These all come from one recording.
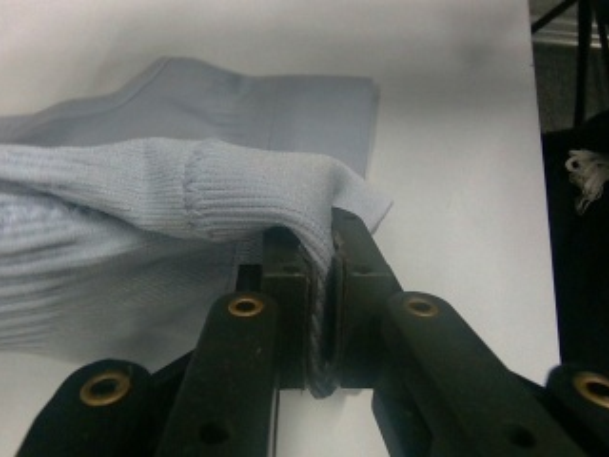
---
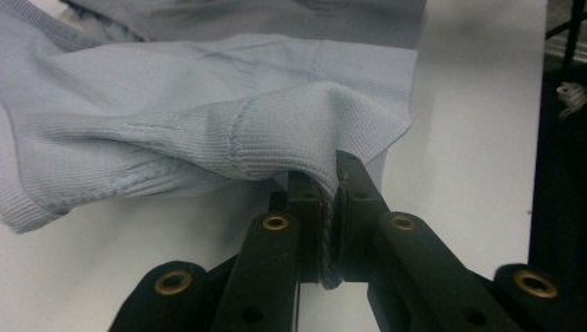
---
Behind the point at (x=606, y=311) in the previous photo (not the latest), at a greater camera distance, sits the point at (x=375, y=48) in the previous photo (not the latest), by 2 in.
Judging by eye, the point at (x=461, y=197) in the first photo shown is 9 in from the camera.
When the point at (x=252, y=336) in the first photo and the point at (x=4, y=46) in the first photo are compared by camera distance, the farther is the point at (x=4, y=46) in the first photo.
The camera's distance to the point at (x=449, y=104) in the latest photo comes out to 8 in.
